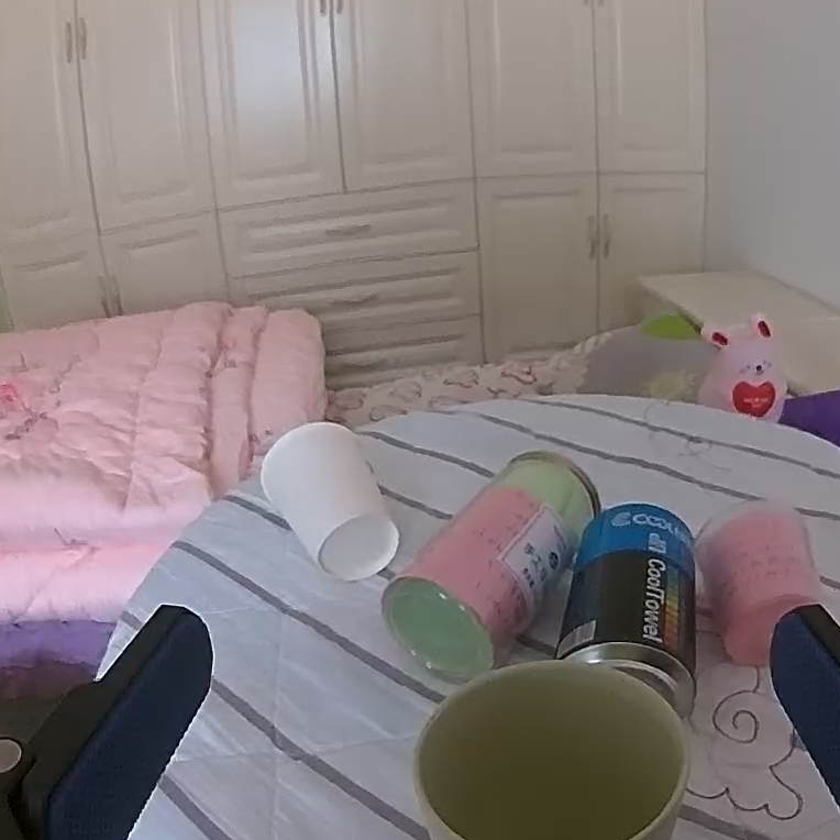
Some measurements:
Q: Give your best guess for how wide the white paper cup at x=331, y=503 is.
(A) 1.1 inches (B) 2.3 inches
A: (B)
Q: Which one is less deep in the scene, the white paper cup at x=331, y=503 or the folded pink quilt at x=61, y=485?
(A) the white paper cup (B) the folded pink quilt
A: (A)
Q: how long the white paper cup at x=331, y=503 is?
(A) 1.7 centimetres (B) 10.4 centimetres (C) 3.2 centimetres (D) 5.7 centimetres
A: (B)
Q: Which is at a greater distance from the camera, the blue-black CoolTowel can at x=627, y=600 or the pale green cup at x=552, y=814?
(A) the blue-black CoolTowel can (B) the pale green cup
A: (A)
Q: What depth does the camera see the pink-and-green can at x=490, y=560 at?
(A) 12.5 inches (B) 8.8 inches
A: (A)
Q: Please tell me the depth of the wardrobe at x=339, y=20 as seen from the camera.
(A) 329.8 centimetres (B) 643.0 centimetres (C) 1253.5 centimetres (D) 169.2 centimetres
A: (D)
